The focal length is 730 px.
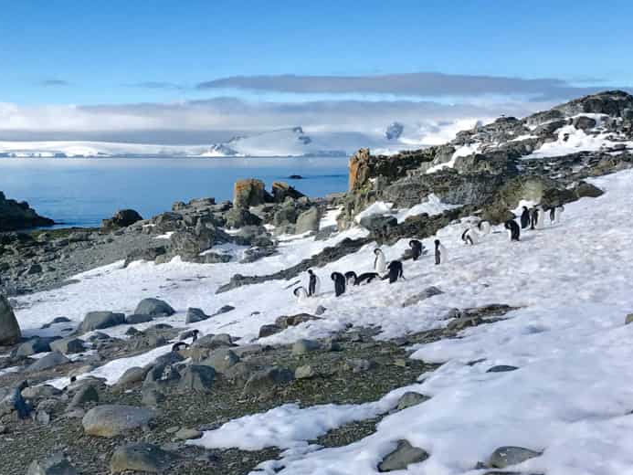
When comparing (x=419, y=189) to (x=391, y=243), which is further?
(x=419, y=189)

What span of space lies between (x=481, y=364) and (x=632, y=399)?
2.48 m

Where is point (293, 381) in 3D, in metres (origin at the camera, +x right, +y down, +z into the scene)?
(-0.34, 2.11, 10.63)

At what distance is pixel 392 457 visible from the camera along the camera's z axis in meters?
7.28

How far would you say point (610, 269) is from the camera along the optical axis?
51.3 feet

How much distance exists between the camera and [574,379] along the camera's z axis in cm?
882

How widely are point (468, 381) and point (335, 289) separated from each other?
27.6ft

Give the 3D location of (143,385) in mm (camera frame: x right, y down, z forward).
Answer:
(-2730, 2357, 11217)

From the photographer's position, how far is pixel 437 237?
909 inches

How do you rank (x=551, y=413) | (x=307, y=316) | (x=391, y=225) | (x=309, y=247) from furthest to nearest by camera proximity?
(x=309, y=247), (x=391, y=225), (x=307, y=316), (x=551, y=413)

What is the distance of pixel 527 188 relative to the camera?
25263mm

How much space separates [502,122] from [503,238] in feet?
87.9

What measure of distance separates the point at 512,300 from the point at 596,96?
3378 centimetres

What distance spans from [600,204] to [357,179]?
18411 millimetres

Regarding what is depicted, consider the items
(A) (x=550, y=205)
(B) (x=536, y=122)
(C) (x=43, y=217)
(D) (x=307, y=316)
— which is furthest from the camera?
(C) (x=43, y=217)

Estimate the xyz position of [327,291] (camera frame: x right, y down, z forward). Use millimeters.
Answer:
(249, 1379, 18481)

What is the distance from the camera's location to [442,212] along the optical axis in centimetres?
2793

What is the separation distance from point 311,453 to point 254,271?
2130 centimetres

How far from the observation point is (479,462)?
6957 mm

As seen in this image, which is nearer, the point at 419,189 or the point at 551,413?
the point at 551,413

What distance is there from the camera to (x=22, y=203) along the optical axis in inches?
2789

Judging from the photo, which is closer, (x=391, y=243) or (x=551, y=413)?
(x=551, y=413)

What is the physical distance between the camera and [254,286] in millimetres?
25217
